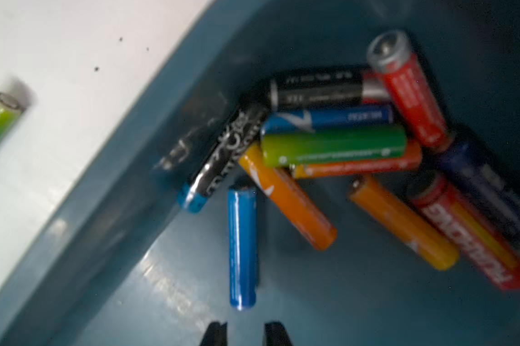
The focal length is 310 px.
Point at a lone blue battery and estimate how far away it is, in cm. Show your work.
Pixel: (242, 245)
Opposite edges: (242, 176), (243, 309)
Size in the image = √((243 - 242)² + (309 - 176)²) = 133 px
True size ≈ 4.6 cm
Distance from the camera = focal length × true size / size in the image = 310 × 4.6 / 133 = 10.7 cm
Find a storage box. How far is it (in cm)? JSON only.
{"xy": [64, 252], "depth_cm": 5.5}
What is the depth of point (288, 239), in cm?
11.7
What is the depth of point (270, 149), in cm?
9.5
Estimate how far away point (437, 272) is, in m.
0.118
